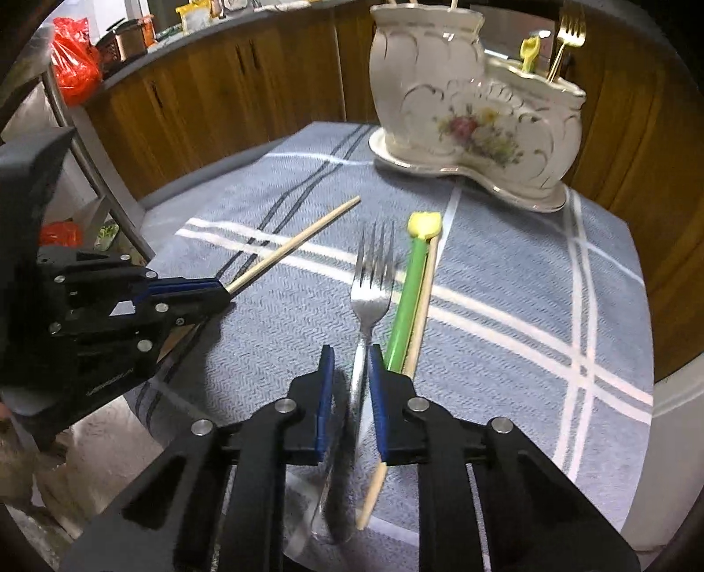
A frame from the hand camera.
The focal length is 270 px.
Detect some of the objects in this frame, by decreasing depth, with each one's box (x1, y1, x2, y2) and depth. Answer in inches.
white ceramic utensil holder: [370, 4, 585, 198]; 5.6 in
silver fork: [311, 223, 396, 543]; 3.6 in

